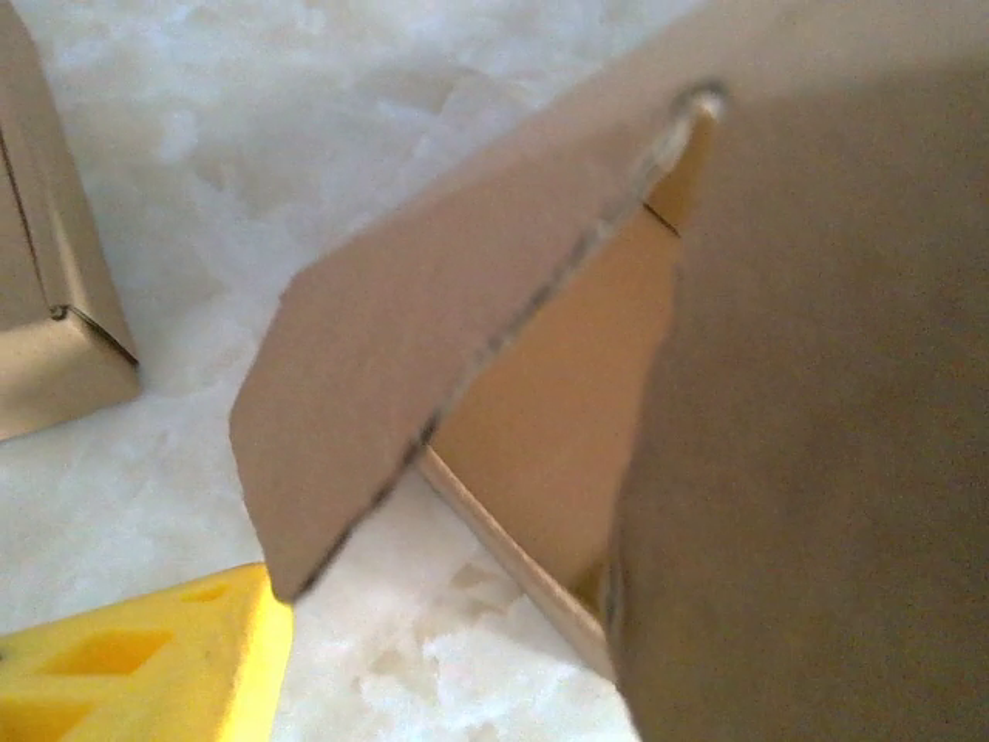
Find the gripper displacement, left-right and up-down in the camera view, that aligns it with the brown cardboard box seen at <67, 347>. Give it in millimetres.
119 mm to the left / 5 mm up
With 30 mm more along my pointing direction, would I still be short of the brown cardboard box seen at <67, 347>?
yep
